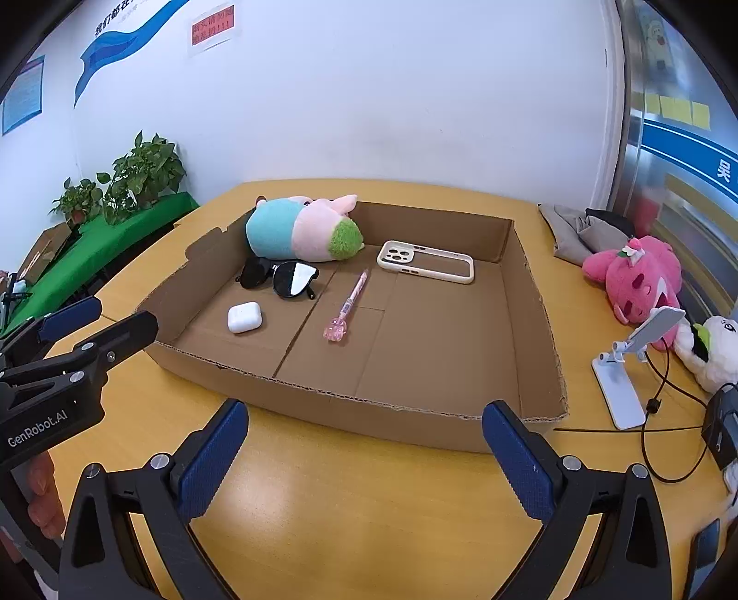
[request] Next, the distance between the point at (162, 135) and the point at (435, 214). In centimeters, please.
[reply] about 132.6 cm
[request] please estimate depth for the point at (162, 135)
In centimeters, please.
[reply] about 84.3 cm
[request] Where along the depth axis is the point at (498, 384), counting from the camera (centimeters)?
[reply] about 27.0 cm
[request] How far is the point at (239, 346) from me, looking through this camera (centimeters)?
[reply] about 31.3 cm
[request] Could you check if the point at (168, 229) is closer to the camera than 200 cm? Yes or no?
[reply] yes
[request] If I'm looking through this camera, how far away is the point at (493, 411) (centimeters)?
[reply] about 9.8 cm
